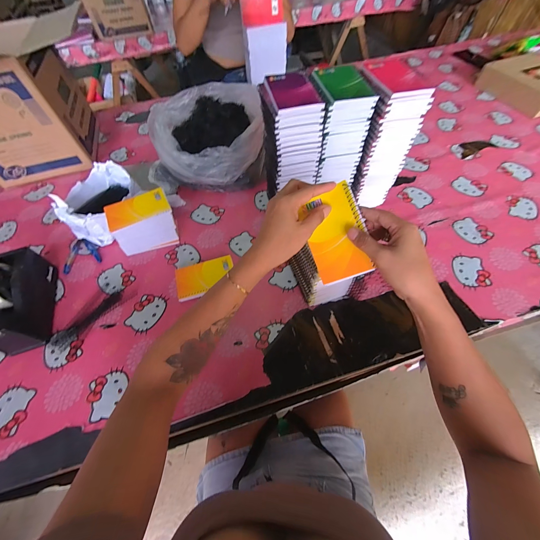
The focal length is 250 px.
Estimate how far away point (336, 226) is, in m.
0.355
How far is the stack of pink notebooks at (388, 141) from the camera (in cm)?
58.4
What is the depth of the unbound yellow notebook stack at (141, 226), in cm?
59.4
